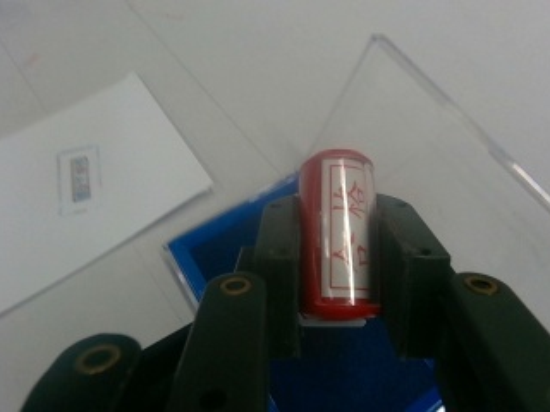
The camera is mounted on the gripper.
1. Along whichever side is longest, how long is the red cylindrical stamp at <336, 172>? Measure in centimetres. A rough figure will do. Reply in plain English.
It's about 4 centimeters long.
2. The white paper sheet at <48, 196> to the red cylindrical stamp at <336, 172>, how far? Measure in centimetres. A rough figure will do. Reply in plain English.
It's about 19 centimeters.
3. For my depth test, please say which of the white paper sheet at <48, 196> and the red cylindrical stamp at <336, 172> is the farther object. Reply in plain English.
I think the white paper sheet.
